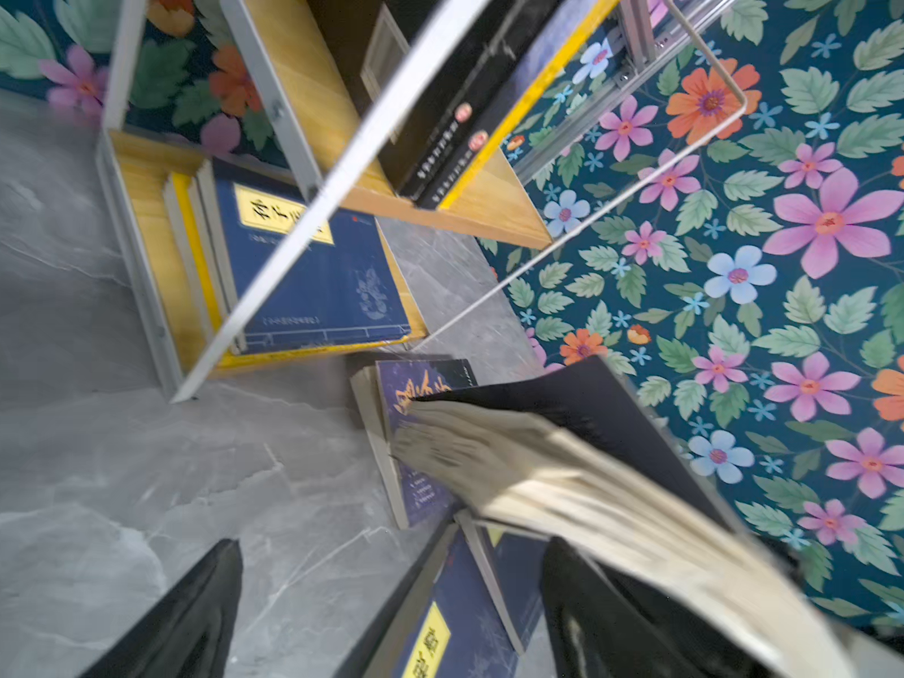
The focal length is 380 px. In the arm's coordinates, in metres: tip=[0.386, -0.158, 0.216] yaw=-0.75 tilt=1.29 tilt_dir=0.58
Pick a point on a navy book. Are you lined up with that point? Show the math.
Navy book: at (335, 302)
Going straight down, the gripper lands at: (158, 647)
Error right in the picture ≈ 0.037 m
Error up in the picture ≈ 0.216 m
Picture right, in the arm's axes = (cos(yaw), sin(yaw)) = (cos(-0.75), sin(-0.75)) = (0.732, -0.682)
Picture up, in the arm's axes = (-sin(yaw), cos(yaw)) = (0.682, 0.732)
Move = error right · picture right + error up · picture up = 0.037 · (0.732, -0.682) + 0.216 · (0.682, 0.732) = (0.174, 0.133) m
Target = tip + move = (0.386, -0.158) + (0.174, 0.133) = (0.560, -0.025) m
Length of the move = √(0.174² + 0.133²) = 0.219 m
Lined up (within 0.02 m)? 0.219 ≥ 0.02, so no
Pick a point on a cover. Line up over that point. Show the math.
Cover: at (407, 379)
Going straight down, the gripper lands at: (158, 647)
Error right in the picture ≈ 0.157 m
Error up in the picture ≈ 0.223 m
Picture right, in the arm's axes = (cos(yaw), sin(yaw)) = (cos(-0.75), sin(-0.75)) = (0.732, -0.682)
Picture up, in the arm's axes = (-sin(yaw), cos(yaw)) = (0.682, 0.732)
Move = error right · picture right + error up · picture up = 0.157 · (0.732, -0.682) + 0.223 · (0.682, 0.732) = (0.267, 0.056) m
Target = tip + move = (0.386, -0.158) + (0.267, 0.056) = (0.653, -0.102) m
Length of the move = √(0.267² + 0.056²) = 0.273 m
Lined up already (within 0.02 m)? 0.273 ≥ 0.02, so no
